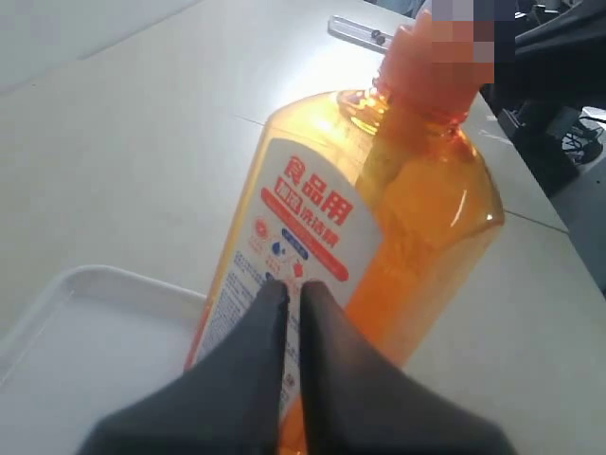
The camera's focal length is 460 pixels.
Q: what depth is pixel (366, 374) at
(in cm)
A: 7.9 centimetres.
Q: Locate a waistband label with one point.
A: I don't see the waistband label anywhere in the frame.
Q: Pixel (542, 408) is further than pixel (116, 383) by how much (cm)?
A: 8.7 centimetres.
